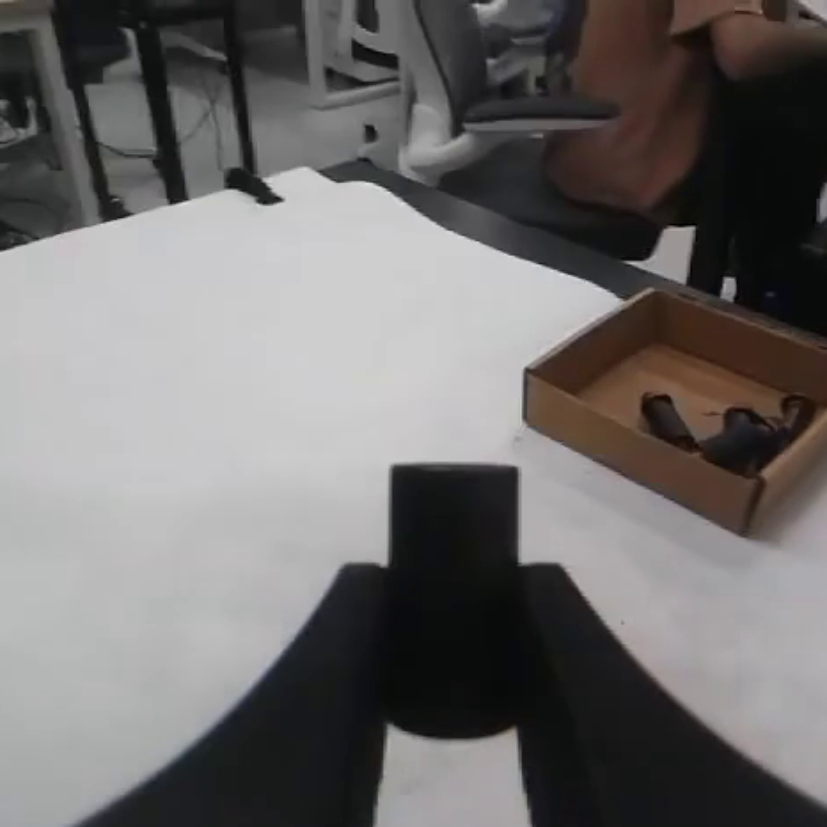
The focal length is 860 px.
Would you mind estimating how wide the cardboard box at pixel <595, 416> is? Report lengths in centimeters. Roughly 16.1 cm
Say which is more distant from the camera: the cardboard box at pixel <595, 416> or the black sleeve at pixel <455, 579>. The cardboard box
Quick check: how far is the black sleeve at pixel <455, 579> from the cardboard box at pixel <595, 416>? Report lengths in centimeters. Roughly 39.8 cm
